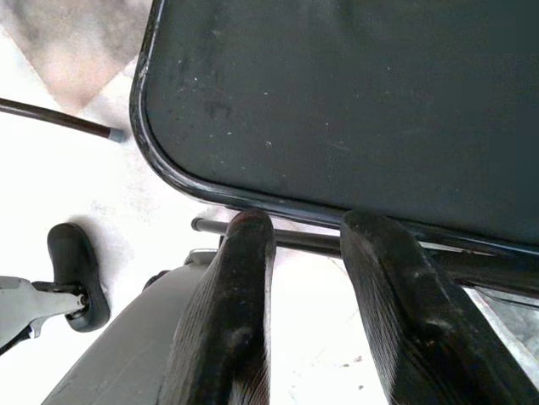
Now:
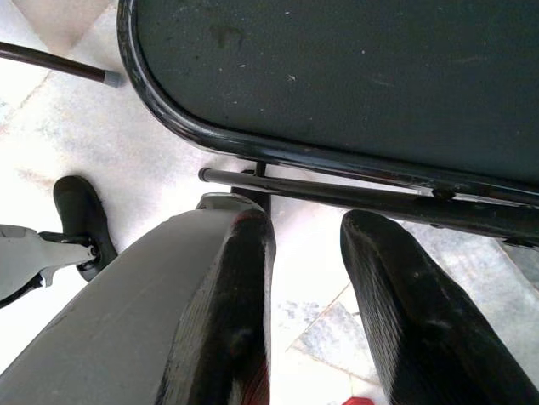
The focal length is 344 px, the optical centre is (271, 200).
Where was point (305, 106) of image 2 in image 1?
[280, 166]
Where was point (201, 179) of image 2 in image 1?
[193, 228]
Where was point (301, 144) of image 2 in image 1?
[276, 197]
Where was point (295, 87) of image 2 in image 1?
[271, 150]
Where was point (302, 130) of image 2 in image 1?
[277, 185]
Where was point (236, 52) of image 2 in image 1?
[224, 122]
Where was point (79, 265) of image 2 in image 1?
[68, 315]
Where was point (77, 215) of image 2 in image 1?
[71, 262]
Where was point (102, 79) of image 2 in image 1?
[107, 135]
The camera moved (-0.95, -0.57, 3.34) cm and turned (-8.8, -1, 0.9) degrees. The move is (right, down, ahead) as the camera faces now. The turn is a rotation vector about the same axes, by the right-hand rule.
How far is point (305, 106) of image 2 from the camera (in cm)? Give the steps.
Same point in image 1: (280, 166)
Lens distortion: small
With the camera's turn undone = (280, 166) rotated by (8.8, 1, -0.9) degrees = (285, 111)
Parallax in x = 285 − 305 = -20 px
Pixels from centre = 285 − 271 = 14 px
Depth = (focal length × move right − pixels from centre × move ahead) / parallax = (344 × (-0.95) − 14 × 3.34) / (-20) = (-326.8 − 46.76) / (-20) = -373.56 / (-20) = 18.7 cm
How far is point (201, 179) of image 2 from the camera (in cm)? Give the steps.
Same point in image 1: (193, 228)
Lens distortion: small
With the camera's turn undone = (193, 228) rotated by (8.8, 1, -0.9) degrees = (199, 176)
Parallax in y = 176 − 179 = -3 px, too small to triangulate
Depth by eye ≈ 59.8 cm
